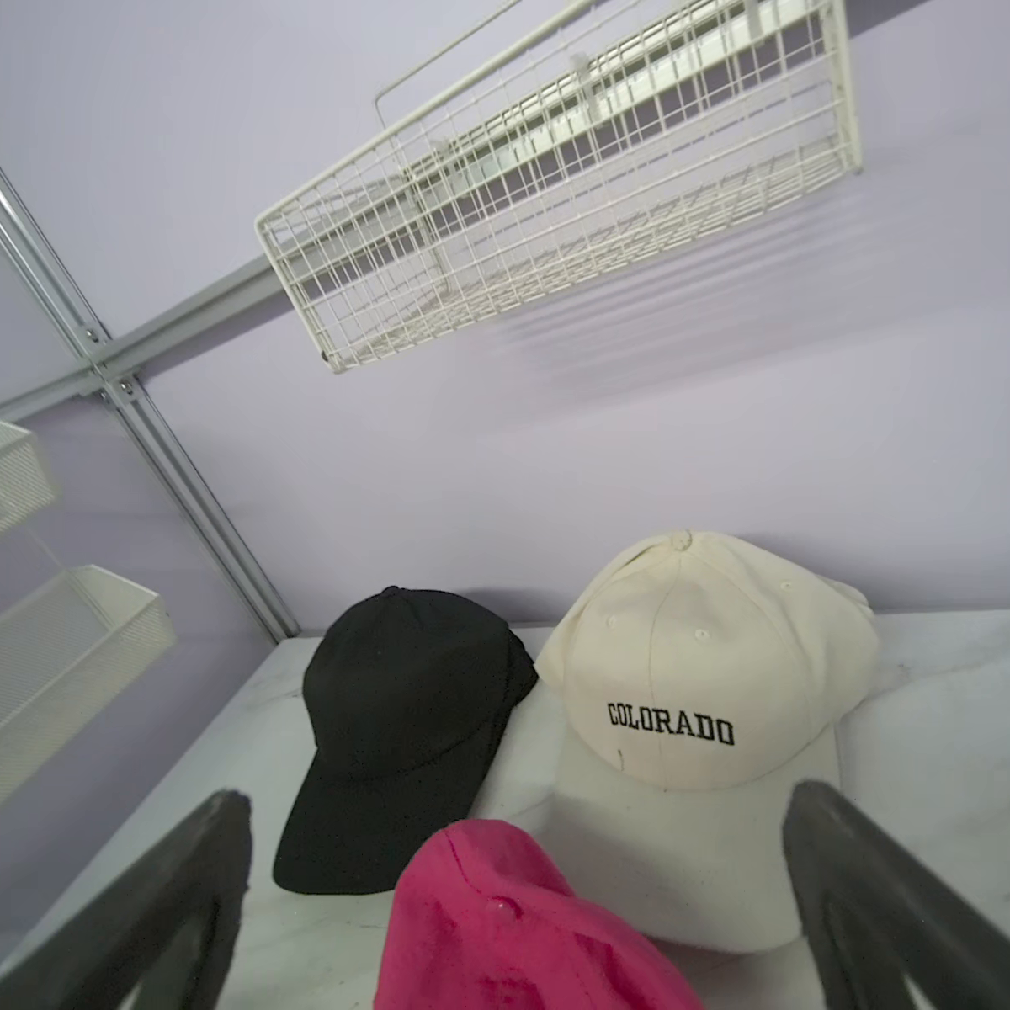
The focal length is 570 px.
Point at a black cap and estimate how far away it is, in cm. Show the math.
Position in the image: (418, 675)
Edges: (306, 708), (475, 795)
Size in pixels = sqrt((475 - 306)**2 + (795 - 708)**2) = 190 px
Real size ~ 15.8 cm
Depth = focal length * real size / size in pixels = 570 * 15.8 / 190 = 47.4 cm
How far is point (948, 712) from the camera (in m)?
0.35
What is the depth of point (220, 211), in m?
0.50
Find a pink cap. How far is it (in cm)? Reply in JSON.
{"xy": [497, 938], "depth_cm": 26.8}
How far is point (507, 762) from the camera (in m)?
0.46
